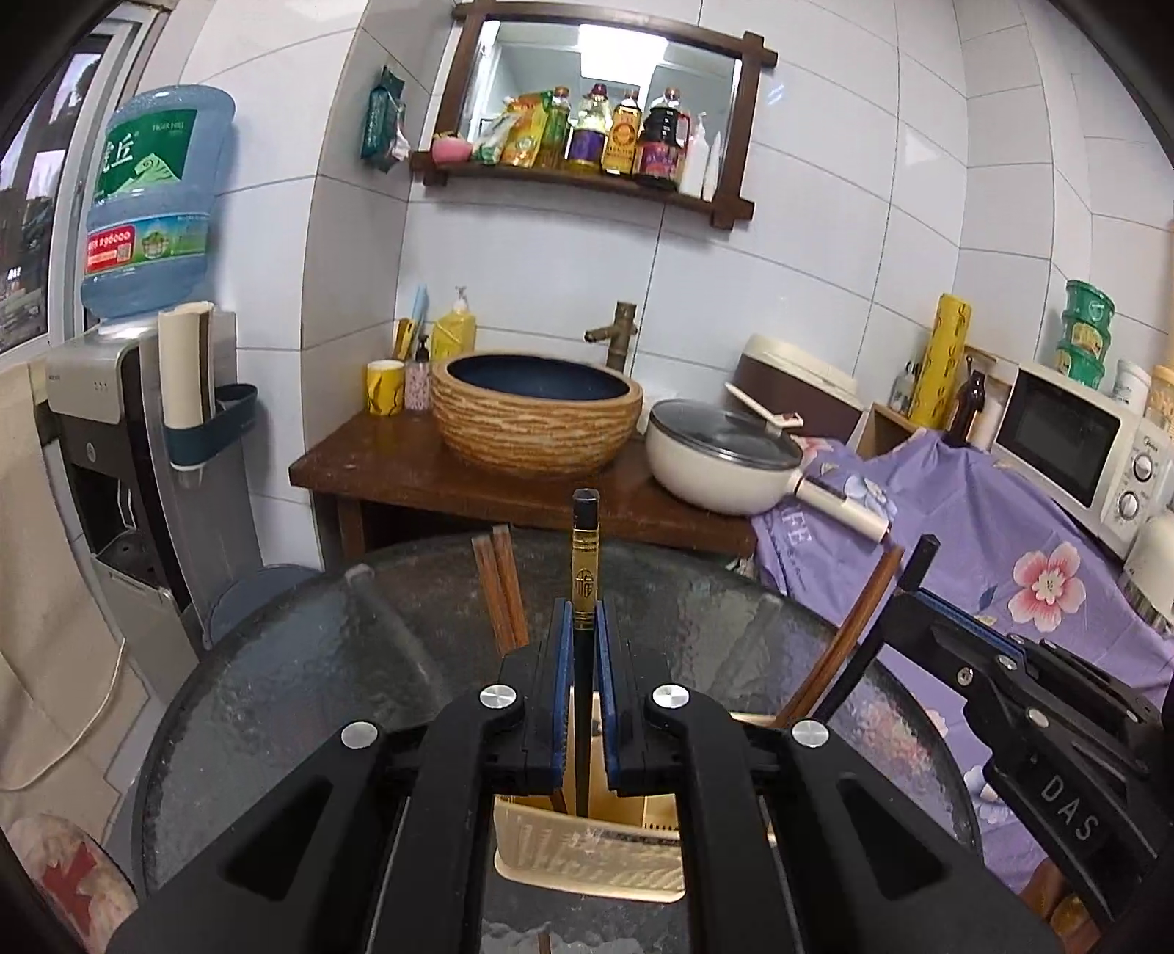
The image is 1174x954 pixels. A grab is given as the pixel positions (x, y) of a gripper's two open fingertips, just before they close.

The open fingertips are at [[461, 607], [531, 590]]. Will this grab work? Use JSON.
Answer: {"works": true}

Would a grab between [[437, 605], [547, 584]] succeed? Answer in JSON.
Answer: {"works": true}

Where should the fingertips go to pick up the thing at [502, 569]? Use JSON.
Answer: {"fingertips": [[461, 611], [534, 592]]}

